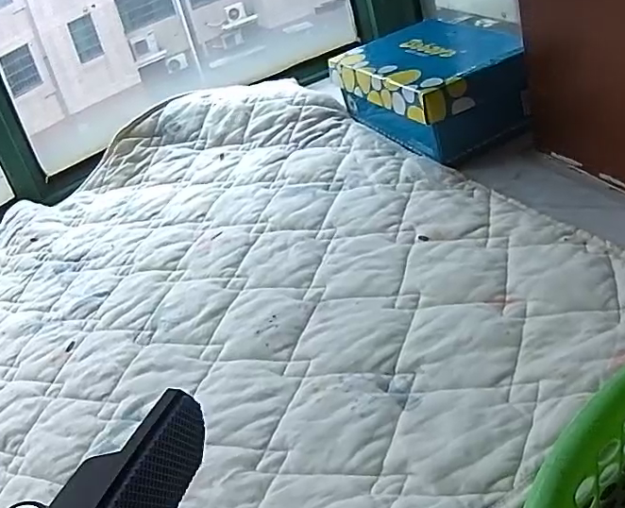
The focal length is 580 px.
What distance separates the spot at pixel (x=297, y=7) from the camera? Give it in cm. I'd say 87.3 cm.
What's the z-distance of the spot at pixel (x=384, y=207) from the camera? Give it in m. 0.519 m from the camera.
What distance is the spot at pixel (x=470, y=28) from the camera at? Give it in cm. 62.3 cm.
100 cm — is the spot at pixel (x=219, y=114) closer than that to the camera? Yep.
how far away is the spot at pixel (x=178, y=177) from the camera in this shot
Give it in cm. It's about 71.5 cm away.
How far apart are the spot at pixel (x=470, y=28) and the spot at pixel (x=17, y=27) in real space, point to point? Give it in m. Somewhere around 0.624 m.
